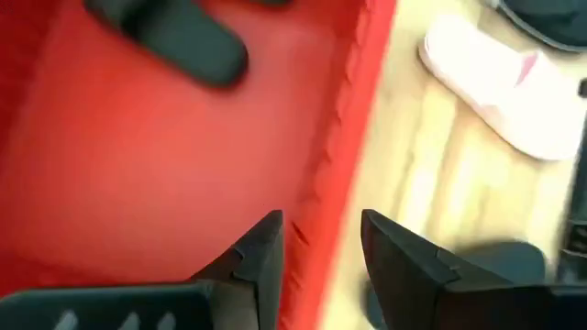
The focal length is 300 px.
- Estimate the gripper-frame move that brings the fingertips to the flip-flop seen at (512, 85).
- 10.7 in to the right; 1.0 in up; 11.9 in forward
